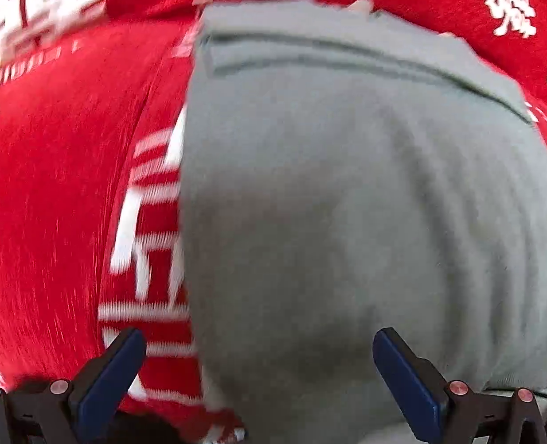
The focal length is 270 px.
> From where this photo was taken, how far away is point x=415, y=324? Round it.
12 centimetres
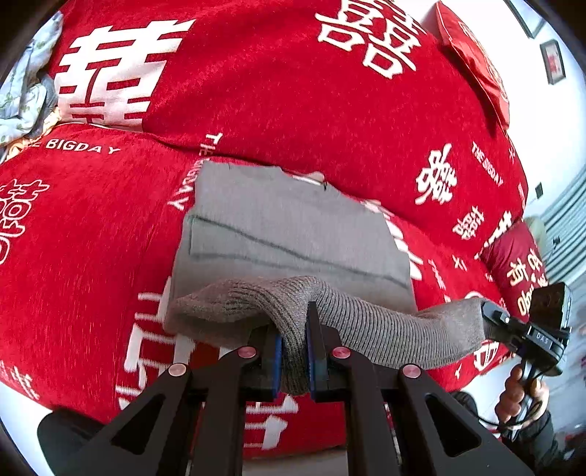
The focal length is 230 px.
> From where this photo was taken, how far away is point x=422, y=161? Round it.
51 centimetres
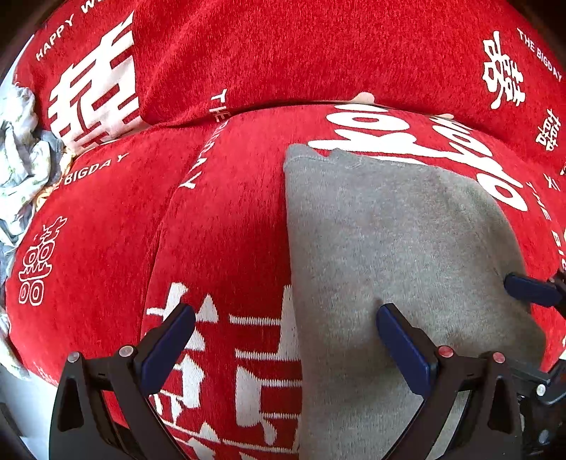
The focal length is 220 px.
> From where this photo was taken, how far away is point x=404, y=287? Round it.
11 centimetres
